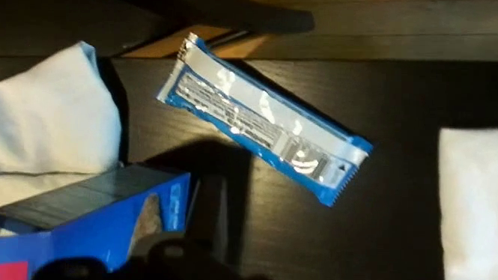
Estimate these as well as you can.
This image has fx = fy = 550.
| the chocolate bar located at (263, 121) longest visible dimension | 0.14 m |
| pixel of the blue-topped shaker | can't see any blue-topped shaker |
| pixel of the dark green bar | not in view |
